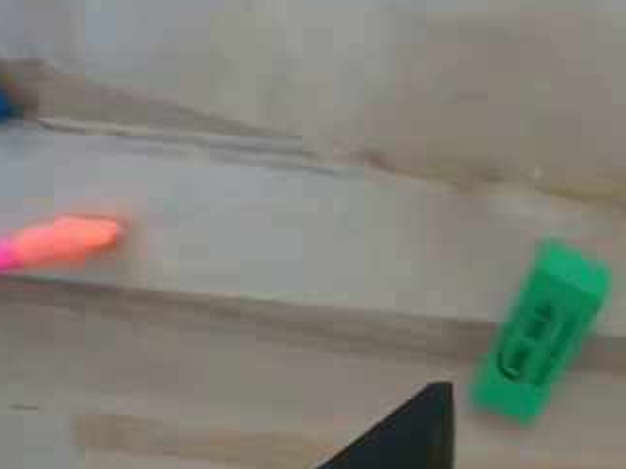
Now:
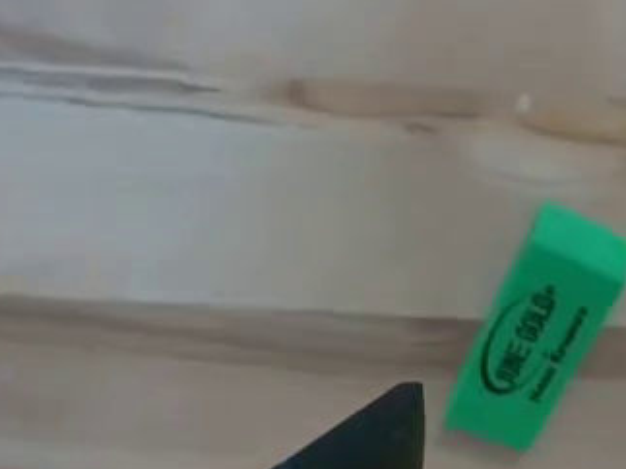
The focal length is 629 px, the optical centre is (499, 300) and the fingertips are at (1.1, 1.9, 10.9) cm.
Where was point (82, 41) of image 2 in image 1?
[238, 119]
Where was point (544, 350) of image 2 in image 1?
[543, 347]
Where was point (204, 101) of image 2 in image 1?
[314, 162]
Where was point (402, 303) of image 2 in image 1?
[442, 308]
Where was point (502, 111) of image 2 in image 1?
[521, 177]
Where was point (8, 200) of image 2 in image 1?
[176, 225]
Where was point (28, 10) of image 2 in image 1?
[206, 95]
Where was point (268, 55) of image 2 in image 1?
[360, 131]
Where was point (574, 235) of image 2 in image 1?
[569, 265]
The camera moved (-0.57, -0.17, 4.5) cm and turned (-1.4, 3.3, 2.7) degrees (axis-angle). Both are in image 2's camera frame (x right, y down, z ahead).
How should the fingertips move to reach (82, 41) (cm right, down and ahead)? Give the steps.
Same point in image 1: (238, 119)
Lens distortion: small
Without the rotation = (238, 119) rotated by (1.4, -3.3, -2.7) degrees = (183, 111)
Parallax in x = 183 - 82 = 101 px
Pixels from centre = 183 - 499 = -316 px
Depth = (focal length · move right - pixels from centre · move ahead) / parallax = (629 · (-0.57) - (-316) · 4.5) / 101 = (-358.53 - (-1422)) / 101 = 1063.47 / 101 = 10.5 cm
Right of the camera ≈ -7.1 cm
Down from the camera ≈ -4.4 cm
From the fingertips = (right, down, depth) - fingertips = (-7.1, -4.4, 10.5) - (1.1, 1.9, 10.9) = (-8.2, -6.3, -0.4) cm
Between the fingers? no
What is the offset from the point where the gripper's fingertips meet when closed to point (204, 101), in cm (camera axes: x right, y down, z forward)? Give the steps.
Same point in image 1: (314, 162)
Lens distortion: small
Without the rotation = (314, 162) rotated by (1.4, -3.3, -2.7) degrees = (266, 153)
Parallax in x = 266 - 204 = 62 px
Pixels from centre = 266 - 499 = -233 px
Depth = (focal length · move right - pixels from centre · move ahead) / parallax = (629 · (-0.57) - (-233) · 4.5) / 62 = (-358.53 - (-1048.5)) / 62 = 689.97 / 62 = 11.1 cm
Right of the camera = (x - centre x) · depth / focal length = (204 - 499) · 11.1 / 629 = -5.2 cm
Down from the camera = (y - centre y) · depth / focal length = (101 - 300) · 11.1 / 629 = -3.5 cm
From the fingertips = (right, down, depth) - fingertips = (-5.2, -3.5, 11.1) - (1.1, 1.9, 10.9) = (-6.3, -5.4, 0.2) cm
Between the fingers? no
